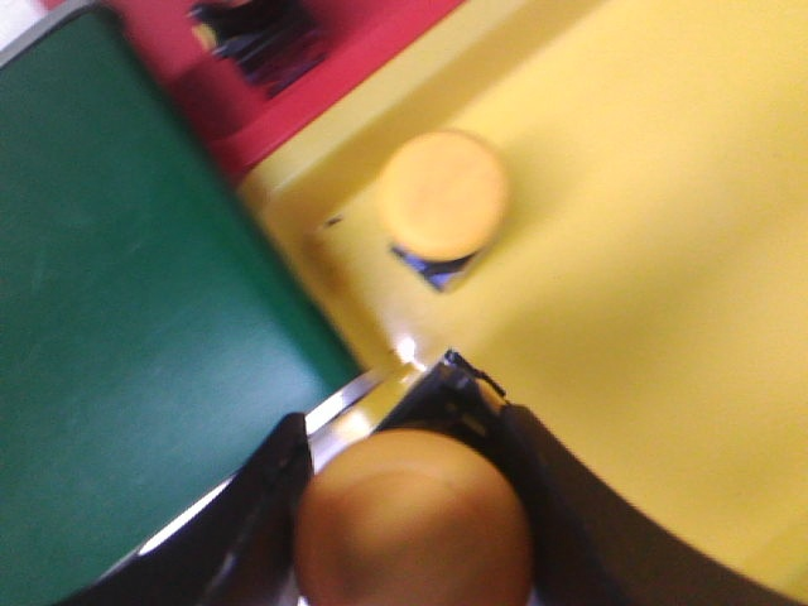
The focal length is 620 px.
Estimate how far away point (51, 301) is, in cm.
19.4
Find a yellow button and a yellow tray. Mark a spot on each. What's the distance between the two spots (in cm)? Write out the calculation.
Yellow button: at (445, 182), depth ≈ 18.2 cm
Yellow tray: at (635, 306), depth ≈ 24.5 cm
Difference across the image ≈ 8.8 cm
Depth difference = 24.5 - 18.2 = 6.3 cm
Straight-line distance = sqrt(difference across the image^2 + depth difference^2) = sqrt(8.8^2 + 6.3^2) = 10.8 cm
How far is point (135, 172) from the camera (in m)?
0.20
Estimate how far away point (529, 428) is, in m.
0.10
